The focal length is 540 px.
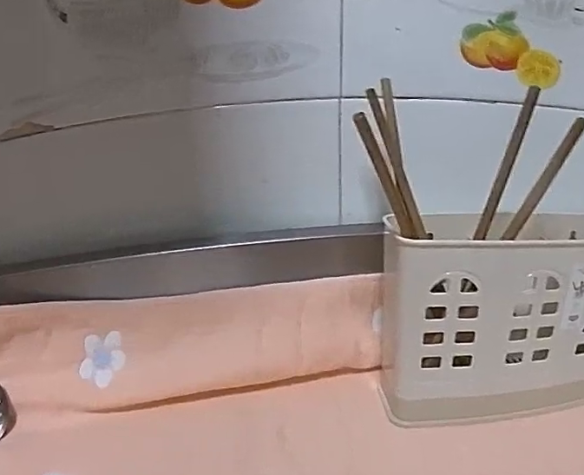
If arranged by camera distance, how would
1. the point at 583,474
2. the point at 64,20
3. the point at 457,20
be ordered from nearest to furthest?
the point at 583,474, the point at 64,20, the point at 457,20

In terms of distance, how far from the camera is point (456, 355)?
34.8cm

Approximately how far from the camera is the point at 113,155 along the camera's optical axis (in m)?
0.416

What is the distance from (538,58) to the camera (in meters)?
0.423

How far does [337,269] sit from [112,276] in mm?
182

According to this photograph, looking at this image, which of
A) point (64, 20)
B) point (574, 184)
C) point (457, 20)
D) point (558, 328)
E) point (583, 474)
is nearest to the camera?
point (583, 474)

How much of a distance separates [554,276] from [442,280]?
80 mm

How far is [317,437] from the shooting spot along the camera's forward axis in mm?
359

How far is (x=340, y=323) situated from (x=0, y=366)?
29.4cm

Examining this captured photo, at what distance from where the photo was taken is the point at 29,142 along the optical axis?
0.403m

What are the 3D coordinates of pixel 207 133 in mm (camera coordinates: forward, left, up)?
(419, 68, 84)

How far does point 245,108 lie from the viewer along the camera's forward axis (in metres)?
0.417

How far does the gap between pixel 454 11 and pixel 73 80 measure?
30.8 cm

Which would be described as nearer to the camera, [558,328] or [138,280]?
[558,328]

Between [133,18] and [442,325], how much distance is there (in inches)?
12.90

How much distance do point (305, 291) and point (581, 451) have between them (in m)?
0.244

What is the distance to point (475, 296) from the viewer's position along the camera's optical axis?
1.092 feet

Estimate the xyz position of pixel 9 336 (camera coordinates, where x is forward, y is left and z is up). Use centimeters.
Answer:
(40.2, 24.1, -7.0)

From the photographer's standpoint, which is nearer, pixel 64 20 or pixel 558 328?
pixel 558 328

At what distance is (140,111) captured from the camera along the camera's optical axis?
0.408 m

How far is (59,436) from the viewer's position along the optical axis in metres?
0.378

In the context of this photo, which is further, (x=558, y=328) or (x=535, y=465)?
(x=558, y=328)

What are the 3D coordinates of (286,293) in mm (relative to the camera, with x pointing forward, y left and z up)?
(423, 4, -44)
